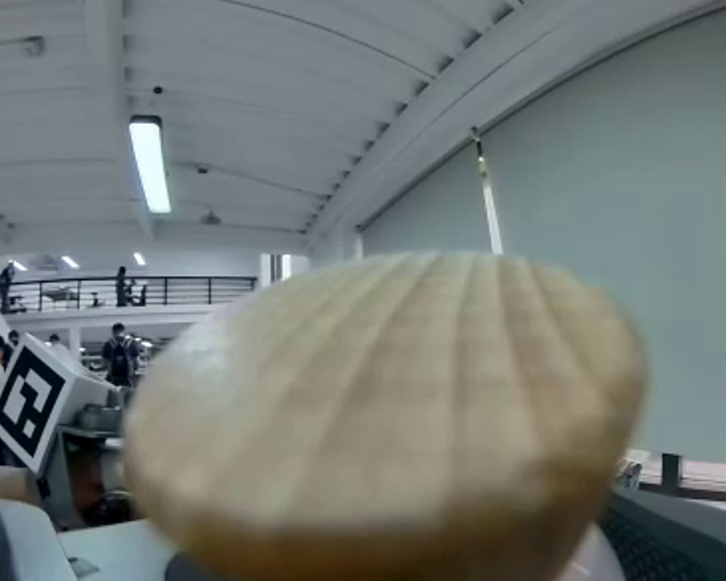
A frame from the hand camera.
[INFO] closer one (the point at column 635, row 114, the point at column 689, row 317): The point at column 689, row 317
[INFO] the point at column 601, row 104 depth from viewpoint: 108.1 centimetres
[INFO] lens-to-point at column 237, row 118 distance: 217.1 centimetres
